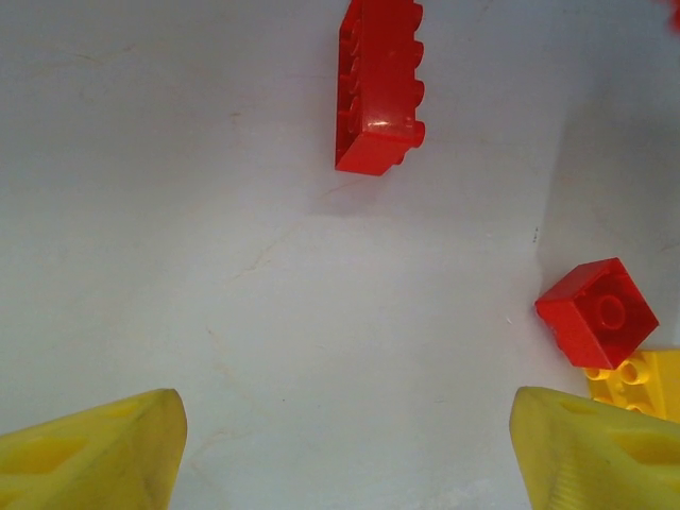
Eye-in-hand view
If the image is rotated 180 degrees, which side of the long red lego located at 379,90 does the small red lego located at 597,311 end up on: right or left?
Left
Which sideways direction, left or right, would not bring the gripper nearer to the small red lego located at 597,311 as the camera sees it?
Left
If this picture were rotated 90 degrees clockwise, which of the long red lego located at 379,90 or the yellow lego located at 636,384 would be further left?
The yellow lego
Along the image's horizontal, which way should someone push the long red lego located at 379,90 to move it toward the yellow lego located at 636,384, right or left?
Right
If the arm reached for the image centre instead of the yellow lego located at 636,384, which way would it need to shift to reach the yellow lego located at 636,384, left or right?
Right
